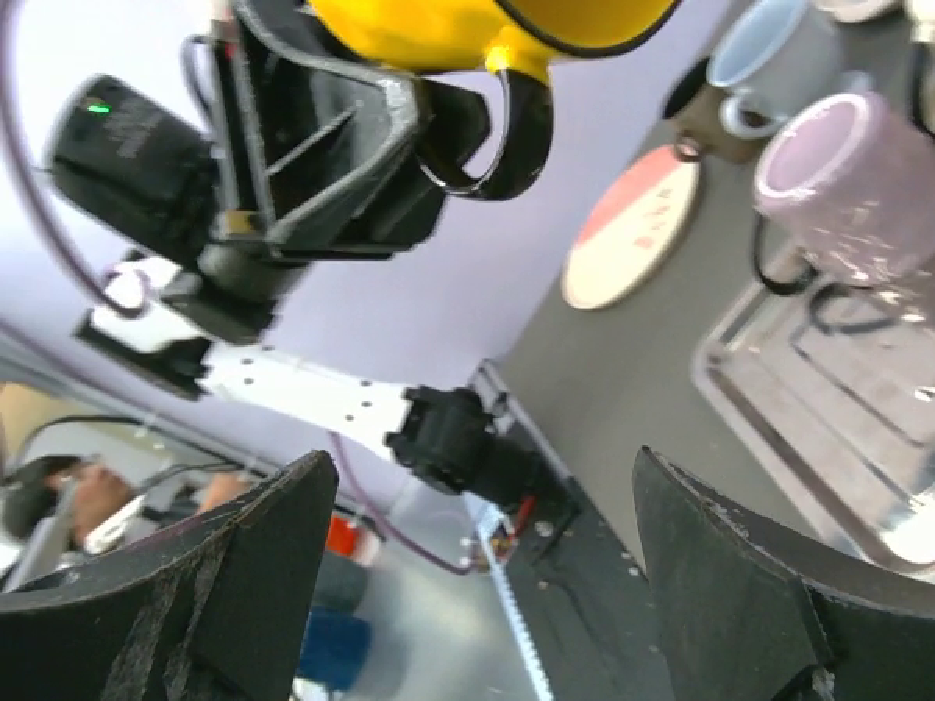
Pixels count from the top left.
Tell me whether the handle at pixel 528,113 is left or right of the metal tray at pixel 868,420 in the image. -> left
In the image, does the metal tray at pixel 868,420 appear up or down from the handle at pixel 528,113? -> down
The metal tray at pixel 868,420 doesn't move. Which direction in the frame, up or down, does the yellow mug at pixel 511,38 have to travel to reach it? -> down
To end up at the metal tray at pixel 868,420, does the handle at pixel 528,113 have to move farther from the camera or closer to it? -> farther
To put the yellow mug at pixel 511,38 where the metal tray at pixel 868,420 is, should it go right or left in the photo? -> right
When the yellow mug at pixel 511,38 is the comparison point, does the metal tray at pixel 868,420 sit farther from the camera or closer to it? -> farther
